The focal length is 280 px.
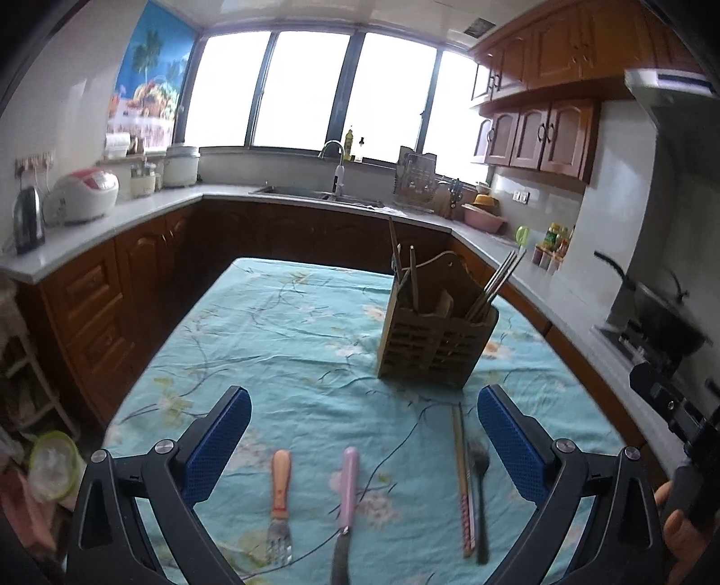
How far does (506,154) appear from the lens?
1.469 meters

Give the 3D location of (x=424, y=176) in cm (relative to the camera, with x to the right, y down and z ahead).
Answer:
(45.9, -91.6, 175.4)

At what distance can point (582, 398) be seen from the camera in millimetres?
420

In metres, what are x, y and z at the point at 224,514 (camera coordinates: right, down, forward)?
(-0.120, 0.186, 0.193)

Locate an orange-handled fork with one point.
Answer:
[280,500]

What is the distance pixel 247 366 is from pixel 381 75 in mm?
2024

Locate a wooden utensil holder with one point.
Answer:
[434, 342]

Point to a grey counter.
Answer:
(112,221)

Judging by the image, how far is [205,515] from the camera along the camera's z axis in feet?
0.607

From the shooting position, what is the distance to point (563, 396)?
0.426 metres

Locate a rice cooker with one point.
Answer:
(85, 196)

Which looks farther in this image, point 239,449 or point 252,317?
point 252,317

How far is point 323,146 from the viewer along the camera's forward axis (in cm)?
171.4

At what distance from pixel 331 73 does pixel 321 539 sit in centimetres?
224.3

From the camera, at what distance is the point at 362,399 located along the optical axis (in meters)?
0.369

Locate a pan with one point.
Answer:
[652,315]

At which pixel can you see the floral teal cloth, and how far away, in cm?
(288, 342), 45.5 cm

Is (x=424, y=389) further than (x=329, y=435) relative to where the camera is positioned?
Yes

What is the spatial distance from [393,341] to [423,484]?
197 mm

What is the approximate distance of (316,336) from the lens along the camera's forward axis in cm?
48.3

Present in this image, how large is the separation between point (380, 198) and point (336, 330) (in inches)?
62.65

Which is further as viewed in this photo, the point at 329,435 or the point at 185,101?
the point at 185,101

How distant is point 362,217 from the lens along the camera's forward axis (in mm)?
1474
